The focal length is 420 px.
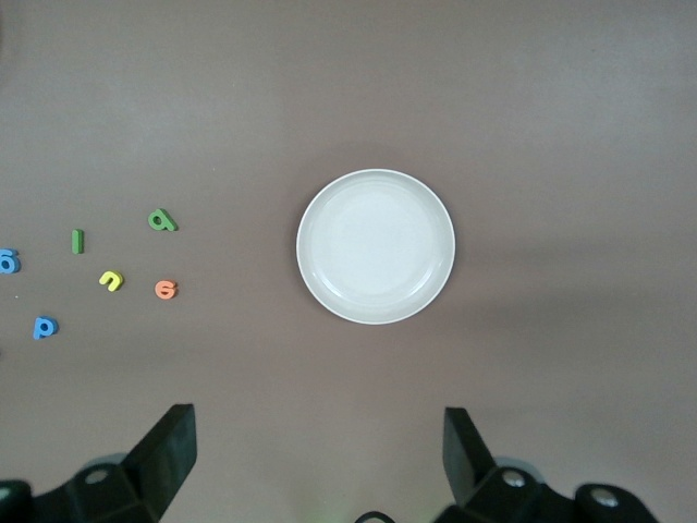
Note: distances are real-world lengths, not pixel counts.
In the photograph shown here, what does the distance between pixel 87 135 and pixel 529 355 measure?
2.132 ft

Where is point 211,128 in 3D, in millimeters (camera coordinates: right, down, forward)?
(-173, -167, 520)

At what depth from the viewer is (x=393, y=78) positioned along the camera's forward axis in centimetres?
50.7

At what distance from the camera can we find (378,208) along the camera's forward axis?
0.537m

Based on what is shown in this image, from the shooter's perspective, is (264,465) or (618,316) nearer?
(618,316)

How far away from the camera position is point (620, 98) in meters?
0.511

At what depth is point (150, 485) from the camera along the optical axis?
11.6 cm

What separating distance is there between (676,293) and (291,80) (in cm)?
58.0

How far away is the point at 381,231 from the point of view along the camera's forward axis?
1.787 feet

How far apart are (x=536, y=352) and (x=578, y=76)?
0.359 meters

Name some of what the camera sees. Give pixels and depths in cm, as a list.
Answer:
- beige plate (376,247): 54.9 cm

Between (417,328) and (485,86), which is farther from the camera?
(417,328)

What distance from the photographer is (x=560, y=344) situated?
0.581 meters

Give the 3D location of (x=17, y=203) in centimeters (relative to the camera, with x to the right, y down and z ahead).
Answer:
(-43.2, -7.8, 54.0)

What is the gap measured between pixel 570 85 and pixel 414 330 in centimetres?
36.4

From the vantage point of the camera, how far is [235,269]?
560 mm

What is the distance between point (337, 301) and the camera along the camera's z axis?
0.555 metres
